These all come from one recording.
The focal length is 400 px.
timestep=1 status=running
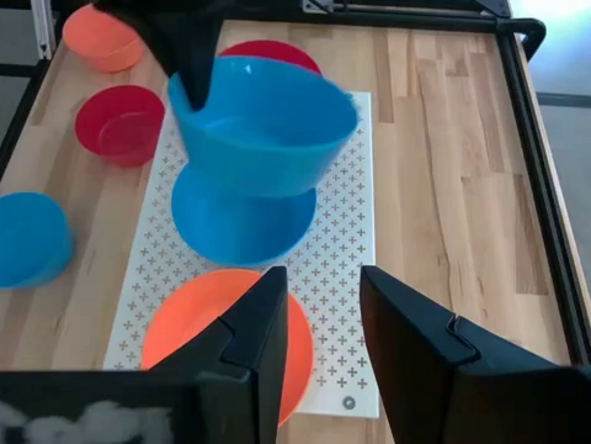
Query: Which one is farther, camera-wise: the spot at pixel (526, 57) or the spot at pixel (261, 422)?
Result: spot at pixel (526, 57)
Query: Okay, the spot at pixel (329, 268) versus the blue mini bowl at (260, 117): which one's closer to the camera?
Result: blue mini bowl at (260, 117)
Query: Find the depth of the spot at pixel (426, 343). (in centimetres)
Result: 6.8
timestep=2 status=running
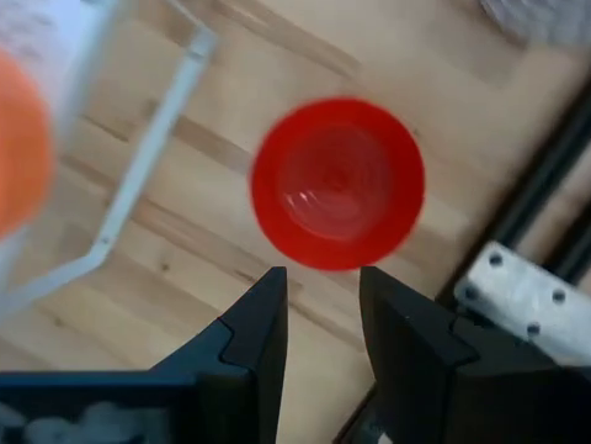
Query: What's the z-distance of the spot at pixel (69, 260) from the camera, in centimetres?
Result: 35.1
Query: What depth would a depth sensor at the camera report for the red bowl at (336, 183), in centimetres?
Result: 31.0
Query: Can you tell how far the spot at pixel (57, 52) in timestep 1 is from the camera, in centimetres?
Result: 63.5
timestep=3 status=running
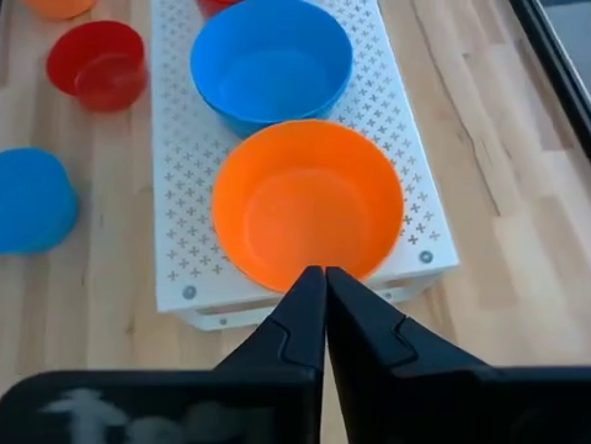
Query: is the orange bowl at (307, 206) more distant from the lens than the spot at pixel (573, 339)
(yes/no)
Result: no
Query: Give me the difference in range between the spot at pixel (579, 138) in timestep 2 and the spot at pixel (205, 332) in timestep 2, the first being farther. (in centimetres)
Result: 20.4
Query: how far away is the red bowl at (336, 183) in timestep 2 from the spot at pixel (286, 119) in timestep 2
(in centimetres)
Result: 6.2
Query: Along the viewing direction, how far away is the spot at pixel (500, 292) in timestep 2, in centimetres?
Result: 29.4
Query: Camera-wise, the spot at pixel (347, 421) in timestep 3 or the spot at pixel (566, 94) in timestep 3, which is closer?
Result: spot at pixel (347, 421) in timestep 3
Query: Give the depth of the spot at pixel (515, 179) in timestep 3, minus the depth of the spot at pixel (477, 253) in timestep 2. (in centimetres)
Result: 14.6
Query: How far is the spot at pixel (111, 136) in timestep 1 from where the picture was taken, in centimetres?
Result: 56.2
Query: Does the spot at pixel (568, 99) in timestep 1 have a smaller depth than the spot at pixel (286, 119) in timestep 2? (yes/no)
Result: no
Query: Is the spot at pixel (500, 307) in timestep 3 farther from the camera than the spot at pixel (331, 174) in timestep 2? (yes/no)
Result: yes
